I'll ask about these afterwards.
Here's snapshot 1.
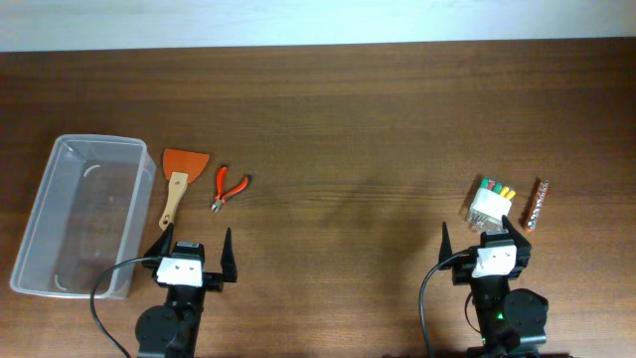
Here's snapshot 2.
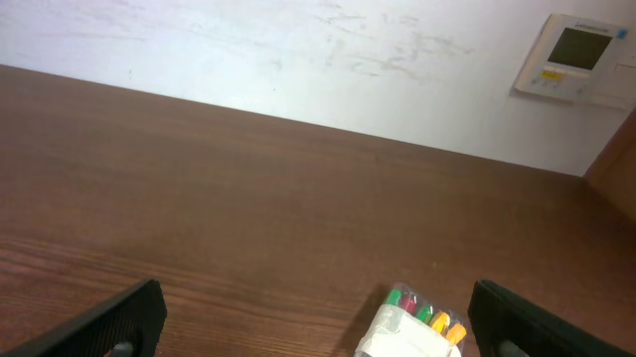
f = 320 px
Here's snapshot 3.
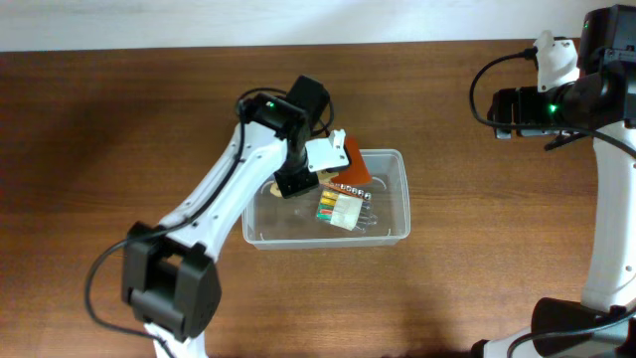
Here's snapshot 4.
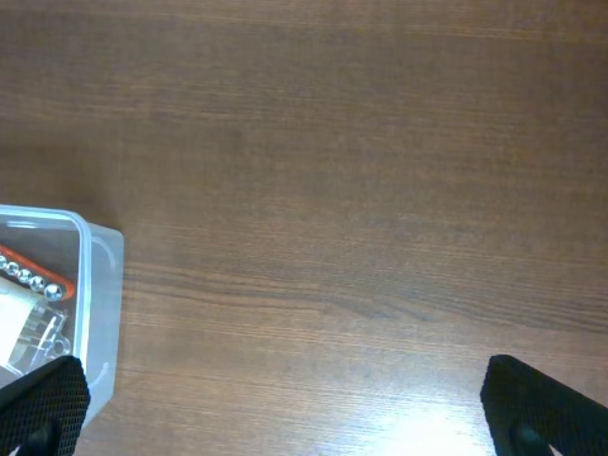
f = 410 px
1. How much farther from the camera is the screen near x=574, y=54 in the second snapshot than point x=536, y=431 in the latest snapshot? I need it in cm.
45.5 cm.
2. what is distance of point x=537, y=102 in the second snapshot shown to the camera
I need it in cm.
Roughly 59.2 cm.
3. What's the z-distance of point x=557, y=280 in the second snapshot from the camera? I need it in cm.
Roughly 37.7 cm.
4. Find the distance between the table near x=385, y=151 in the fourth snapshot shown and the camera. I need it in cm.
Roughly 40.2 cm.
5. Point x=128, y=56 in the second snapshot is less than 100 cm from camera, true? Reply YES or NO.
YES.
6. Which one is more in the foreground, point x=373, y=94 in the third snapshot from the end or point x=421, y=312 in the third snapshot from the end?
Point x=421, y=312 in the third snapshot from the end.
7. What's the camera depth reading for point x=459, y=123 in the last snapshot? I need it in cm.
Roughly 40.7 cm.
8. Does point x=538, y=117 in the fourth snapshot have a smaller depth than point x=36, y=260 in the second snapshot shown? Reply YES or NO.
NO.
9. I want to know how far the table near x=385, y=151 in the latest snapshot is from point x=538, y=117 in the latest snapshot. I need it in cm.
Roughly 15.4 cm.
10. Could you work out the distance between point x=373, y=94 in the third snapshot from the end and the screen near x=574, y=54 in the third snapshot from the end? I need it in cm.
Roughly 33.7 cm.
